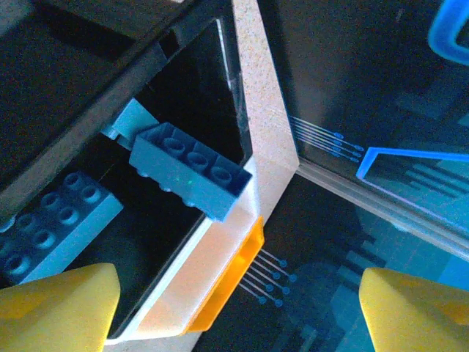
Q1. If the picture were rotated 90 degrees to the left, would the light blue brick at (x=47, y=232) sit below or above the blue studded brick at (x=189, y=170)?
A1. below

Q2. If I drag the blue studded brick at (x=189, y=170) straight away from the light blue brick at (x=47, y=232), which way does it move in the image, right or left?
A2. right

